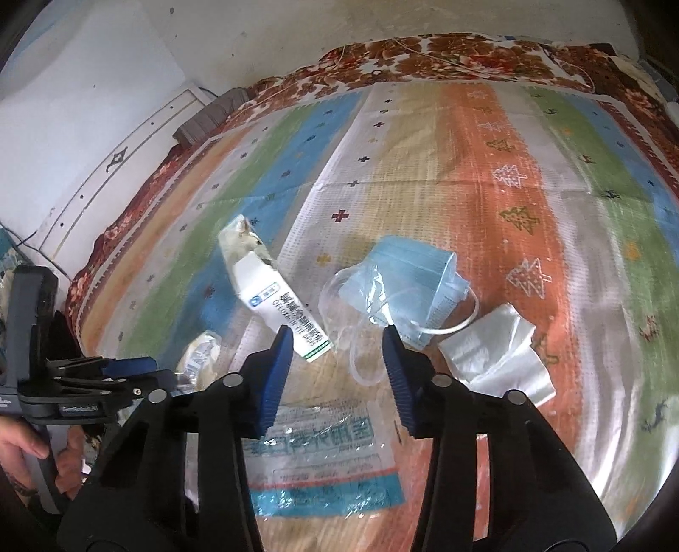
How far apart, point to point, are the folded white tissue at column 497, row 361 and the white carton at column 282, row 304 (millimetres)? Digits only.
143
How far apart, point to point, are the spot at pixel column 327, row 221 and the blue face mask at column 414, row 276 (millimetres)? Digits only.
140
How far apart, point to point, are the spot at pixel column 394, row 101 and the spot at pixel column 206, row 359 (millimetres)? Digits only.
555
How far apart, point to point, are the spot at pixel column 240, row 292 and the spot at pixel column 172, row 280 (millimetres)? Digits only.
307
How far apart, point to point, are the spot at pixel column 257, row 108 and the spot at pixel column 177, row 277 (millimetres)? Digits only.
795
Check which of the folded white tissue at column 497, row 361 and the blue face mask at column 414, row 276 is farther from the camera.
blue face mask
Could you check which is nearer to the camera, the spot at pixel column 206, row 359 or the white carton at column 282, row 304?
white carton at column 282, row 304
